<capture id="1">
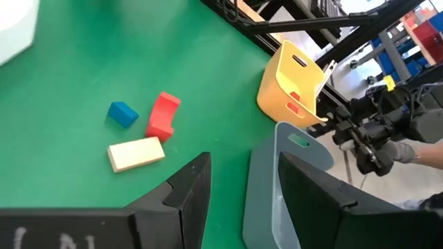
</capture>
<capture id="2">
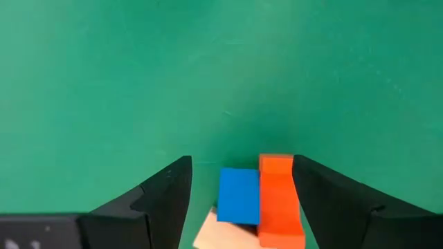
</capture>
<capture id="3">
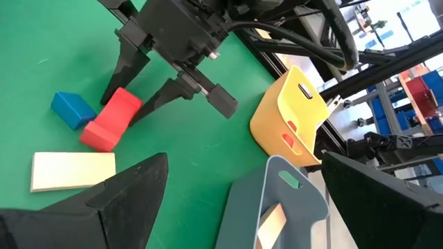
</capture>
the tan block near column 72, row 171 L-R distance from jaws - left by 14 centimetres
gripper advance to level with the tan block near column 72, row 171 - 7 centimetres
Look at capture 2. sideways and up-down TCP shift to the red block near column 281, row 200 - right by 3 centimetres; down by 5 centimetres
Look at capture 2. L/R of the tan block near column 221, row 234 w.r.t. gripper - left
